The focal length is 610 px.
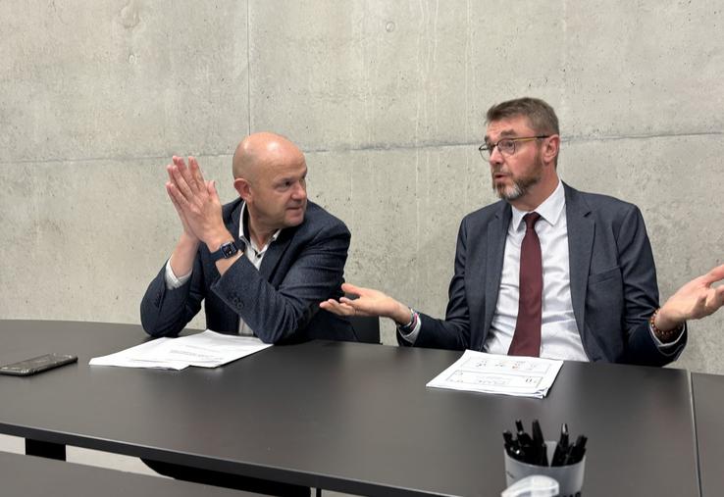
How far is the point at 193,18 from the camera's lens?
3428 mm

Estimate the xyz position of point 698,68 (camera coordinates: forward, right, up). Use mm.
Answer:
(2549, 1400, 750)

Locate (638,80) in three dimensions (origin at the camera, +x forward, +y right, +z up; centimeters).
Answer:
(264, 119, 72)

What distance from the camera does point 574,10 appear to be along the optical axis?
2.71 m

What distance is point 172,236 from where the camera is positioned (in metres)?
3.60

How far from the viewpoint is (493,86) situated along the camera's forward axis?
2.85 metres

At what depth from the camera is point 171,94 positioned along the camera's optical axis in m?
3.53

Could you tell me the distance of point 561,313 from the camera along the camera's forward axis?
2068 millimetres

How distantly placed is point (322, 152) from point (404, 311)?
1.54 metres

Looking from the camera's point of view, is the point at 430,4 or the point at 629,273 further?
the point at 430,4

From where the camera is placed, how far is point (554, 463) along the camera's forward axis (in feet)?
2.35

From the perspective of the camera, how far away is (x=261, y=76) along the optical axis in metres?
3.31

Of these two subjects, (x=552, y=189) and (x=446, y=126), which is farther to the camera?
(x=446, y=126)

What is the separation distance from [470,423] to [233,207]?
1437 mm

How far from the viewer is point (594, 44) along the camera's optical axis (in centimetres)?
268

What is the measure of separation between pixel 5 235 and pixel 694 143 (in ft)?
13.4

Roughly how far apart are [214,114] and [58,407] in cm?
248

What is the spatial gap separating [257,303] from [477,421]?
0.87m

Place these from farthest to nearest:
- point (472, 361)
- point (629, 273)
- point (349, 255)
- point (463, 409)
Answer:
point (349, 255) → point (629, 273) → point (472, 361) → point (463, 409)

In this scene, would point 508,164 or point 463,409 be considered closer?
point 463,409

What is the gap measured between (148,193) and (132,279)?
54cm

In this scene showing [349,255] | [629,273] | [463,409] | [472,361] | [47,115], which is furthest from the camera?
[47,115]

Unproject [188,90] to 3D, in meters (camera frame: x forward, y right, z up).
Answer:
(3.48, -0.98, 0.90)
